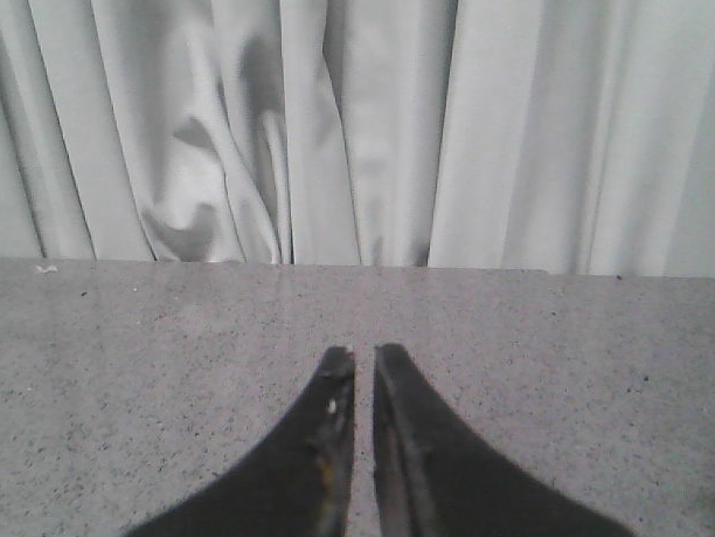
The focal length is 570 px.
Relative to point <321, 436>, point <194, 40> is further back by fifty-one centimetres.
The camera sees point <597, 48> at a depth of fifty-six centimetres.
From the lens, point <682, 74> is about fifty-four centimetres away.
Measured in 3D, the distance from point <629, 73> to point <534, 315> is twenty-six centimetres.
